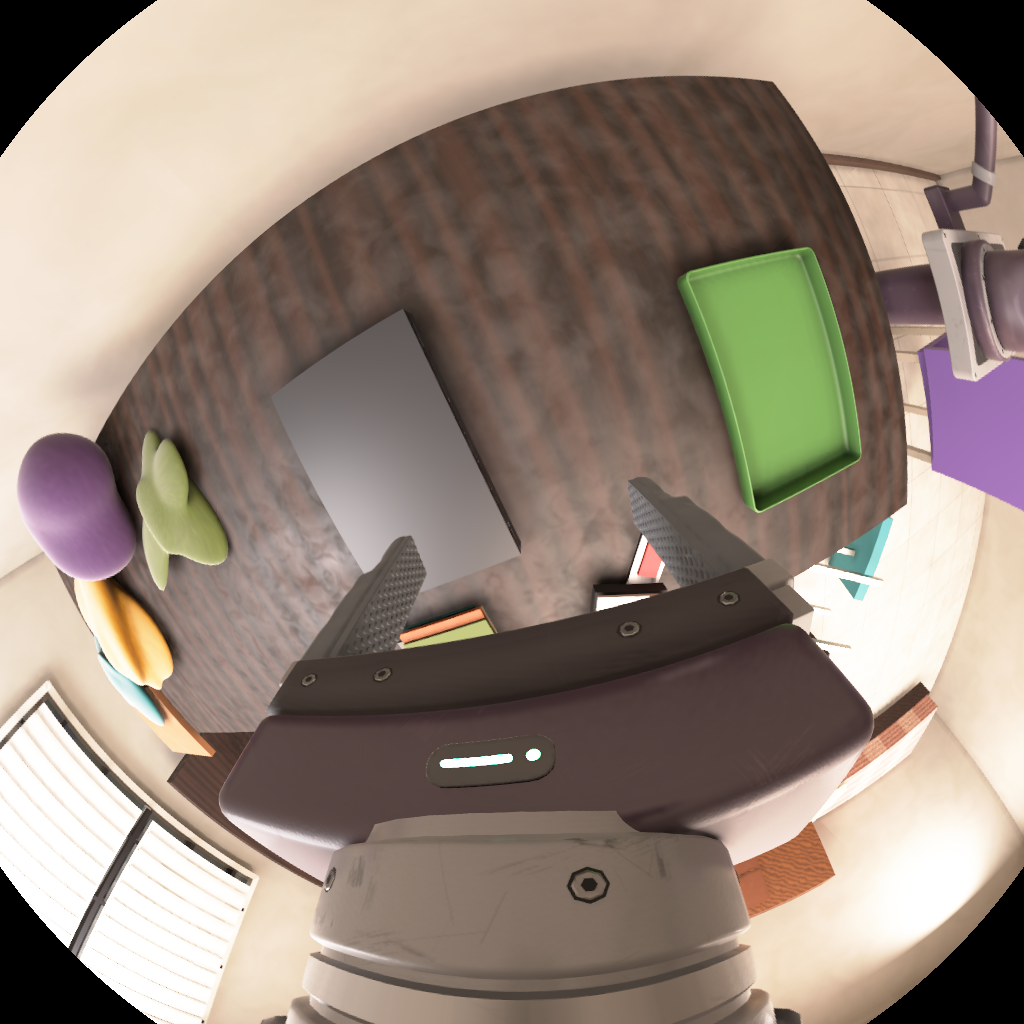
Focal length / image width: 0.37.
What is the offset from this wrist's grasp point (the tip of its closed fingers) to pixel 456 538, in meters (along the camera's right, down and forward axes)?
(-0.064, 0.019, 0.209)

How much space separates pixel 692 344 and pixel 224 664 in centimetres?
92.3

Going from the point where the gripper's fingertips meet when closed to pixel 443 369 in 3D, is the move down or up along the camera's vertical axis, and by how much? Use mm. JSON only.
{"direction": "up", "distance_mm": 156}

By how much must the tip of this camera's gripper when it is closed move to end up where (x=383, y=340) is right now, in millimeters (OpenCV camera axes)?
(-131, -176, 141)

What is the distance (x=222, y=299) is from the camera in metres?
0.330

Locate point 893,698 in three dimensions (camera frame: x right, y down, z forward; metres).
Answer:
(3.243, 1.585, 1.700)

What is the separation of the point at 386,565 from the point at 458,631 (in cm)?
30.8

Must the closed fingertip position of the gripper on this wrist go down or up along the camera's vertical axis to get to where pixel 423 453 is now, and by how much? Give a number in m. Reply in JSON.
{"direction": "up", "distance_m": 0.067}

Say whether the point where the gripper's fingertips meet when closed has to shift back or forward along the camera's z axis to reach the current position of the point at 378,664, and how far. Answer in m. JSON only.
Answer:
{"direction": "back", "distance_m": 0.112}

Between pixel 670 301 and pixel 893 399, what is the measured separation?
407mm

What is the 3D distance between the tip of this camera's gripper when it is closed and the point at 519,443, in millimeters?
220

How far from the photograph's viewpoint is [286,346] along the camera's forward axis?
1.167 ft

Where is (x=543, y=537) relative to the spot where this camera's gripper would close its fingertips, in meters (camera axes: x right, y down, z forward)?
(0.031, 0.020, 0.240)

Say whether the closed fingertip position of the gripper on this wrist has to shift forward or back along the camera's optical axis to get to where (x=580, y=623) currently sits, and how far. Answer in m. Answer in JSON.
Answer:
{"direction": "back", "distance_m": 0.115}

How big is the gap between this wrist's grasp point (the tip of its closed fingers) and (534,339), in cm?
24.9

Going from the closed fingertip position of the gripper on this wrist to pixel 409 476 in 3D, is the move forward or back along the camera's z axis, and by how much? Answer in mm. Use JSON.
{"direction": "forward", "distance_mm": 187}

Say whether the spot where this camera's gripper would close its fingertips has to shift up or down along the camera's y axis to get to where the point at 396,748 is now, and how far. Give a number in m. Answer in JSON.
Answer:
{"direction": "down", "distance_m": 0.029}

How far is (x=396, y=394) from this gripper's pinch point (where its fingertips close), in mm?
234

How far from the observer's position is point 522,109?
0.250 meters

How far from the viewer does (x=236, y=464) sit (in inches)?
16.01
